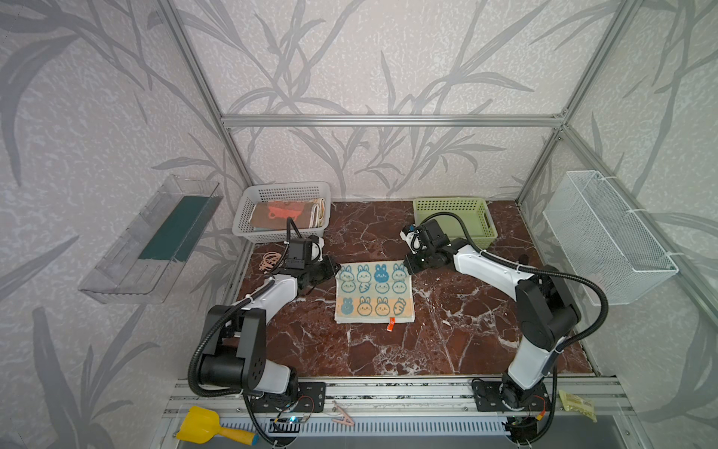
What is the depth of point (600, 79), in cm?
84.3
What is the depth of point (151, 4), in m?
0.698
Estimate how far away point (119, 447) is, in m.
0.607
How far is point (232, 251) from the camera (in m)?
1.091
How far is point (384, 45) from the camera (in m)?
0.814
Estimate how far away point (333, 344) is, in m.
0.854
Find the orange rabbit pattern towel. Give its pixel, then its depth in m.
(318, 215), 1.103 m
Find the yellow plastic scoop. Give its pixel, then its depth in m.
(201, 424), 0.719 m
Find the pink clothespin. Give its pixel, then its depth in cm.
(347, 420), 71.5 cm
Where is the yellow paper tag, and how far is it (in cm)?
(568, 402), 74.1 cm
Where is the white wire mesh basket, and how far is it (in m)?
(626, 264), 0.614 m
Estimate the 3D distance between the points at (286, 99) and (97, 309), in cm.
74.8
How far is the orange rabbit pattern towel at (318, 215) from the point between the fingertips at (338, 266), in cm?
26.9
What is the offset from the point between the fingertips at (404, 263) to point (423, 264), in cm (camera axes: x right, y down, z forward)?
4.3, -1.5, -12.4
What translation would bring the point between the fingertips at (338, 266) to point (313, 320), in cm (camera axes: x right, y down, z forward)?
-7.9, 17.3, -2.8
